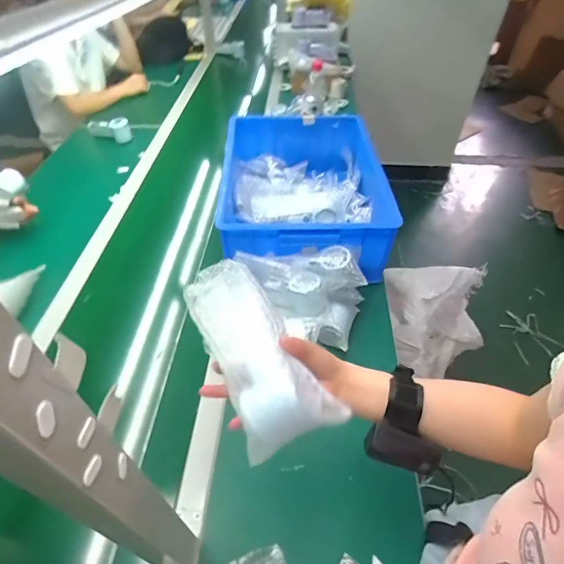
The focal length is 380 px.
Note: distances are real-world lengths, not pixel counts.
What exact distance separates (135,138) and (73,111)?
0.330 m

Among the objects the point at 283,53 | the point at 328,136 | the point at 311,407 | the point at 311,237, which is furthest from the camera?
the point at 283,53

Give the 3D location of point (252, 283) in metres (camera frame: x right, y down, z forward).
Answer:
(-0.032, 0.001, 0.416)

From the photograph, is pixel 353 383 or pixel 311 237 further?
pixel 311 237

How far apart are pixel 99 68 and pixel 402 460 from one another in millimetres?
1743

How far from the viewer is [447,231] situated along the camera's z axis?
237.1 centimetres

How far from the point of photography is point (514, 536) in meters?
0.217

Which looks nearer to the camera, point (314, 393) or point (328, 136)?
point (314, 393)

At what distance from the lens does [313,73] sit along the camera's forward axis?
112.4 cm

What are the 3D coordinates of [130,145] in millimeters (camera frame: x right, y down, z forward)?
(-504, -453, 1274)

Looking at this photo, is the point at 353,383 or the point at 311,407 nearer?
the point at 311,407

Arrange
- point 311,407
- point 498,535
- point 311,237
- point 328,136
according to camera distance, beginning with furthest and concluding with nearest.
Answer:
1. point 328,136
2. point 311,237
3. point 311,407
4. point 498,535

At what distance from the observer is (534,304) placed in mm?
1801

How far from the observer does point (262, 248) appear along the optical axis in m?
0.724

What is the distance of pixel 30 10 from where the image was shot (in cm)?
130.6

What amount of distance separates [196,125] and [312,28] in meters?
0.667

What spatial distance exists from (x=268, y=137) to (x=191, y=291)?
75.9cm

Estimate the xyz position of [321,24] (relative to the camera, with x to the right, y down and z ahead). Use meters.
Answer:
(0.156, -1.021, 1.521)

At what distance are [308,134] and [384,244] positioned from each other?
0.457 meters

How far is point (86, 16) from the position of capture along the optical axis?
4.540ft

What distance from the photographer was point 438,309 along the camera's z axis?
116.7 cm

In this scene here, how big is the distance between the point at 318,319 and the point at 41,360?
20.03 inches

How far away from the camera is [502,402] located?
39.4cm
